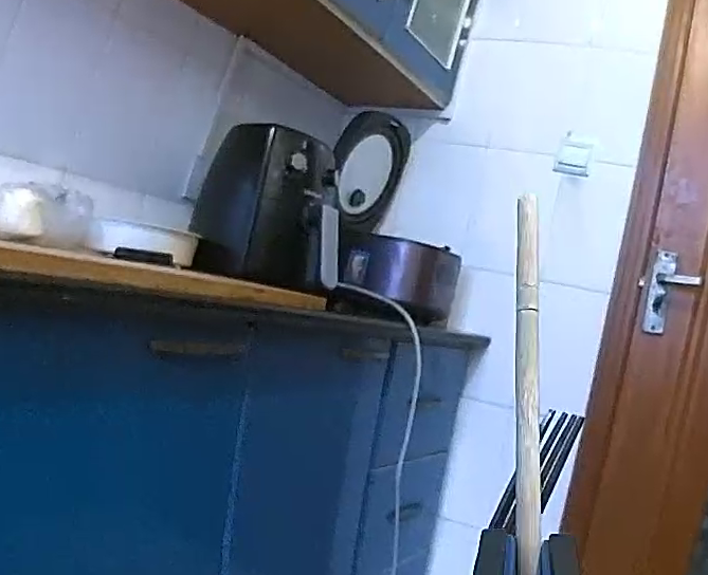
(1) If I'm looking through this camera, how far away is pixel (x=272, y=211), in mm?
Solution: 1092 mm.
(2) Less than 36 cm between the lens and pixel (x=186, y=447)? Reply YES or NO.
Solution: NO.
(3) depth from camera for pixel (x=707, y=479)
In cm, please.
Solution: 115.9 cm.
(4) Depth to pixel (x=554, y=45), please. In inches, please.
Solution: 58.1 in.
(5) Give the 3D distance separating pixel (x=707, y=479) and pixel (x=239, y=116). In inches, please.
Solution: 49.9 in.
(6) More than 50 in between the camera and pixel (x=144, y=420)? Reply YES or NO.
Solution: NO.
